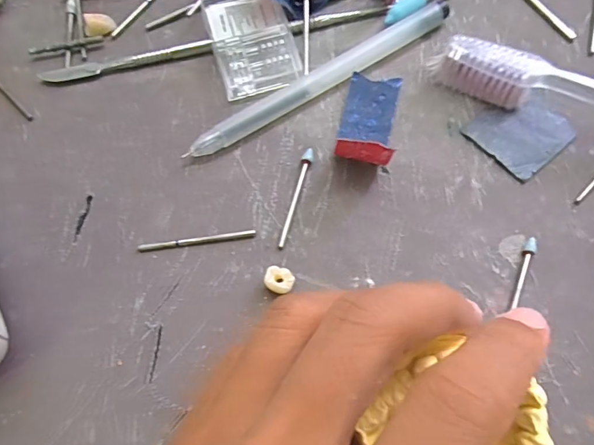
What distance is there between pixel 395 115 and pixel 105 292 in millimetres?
134

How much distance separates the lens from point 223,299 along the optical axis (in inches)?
5.94

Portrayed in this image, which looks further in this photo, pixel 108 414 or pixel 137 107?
pixel 137 107

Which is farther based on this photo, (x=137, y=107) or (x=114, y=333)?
(x=137, y=107)

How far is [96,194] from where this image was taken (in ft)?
0.544

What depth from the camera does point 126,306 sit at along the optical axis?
147 mm

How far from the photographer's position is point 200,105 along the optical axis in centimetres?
18.5

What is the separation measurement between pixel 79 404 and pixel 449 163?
0.533ft

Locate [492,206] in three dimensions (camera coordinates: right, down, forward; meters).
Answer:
(0.073, -0.005, 0.171)

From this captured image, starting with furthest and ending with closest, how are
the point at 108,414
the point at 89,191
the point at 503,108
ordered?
1. the point at 503,108
2. the point at 89,191
3. the point at 108,414

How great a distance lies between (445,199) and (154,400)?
12.8cm

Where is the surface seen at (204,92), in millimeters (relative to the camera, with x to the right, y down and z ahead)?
(-40, -55, 188)

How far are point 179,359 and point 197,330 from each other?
0.038 feet

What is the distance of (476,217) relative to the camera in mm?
168

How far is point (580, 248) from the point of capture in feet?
0.541

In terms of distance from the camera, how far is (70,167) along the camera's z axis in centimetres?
17.1

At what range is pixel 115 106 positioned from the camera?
0.603ft

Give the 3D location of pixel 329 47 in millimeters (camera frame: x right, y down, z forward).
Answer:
(13, -75, 199)

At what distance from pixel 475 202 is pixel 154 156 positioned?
0.127 m

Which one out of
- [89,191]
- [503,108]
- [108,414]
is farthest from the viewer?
[503,108]

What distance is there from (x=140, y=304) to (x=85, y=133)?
0.261 feet

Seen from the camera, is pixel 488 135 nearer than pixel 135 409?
No

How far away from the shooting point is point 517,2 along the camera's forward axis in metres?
0.212
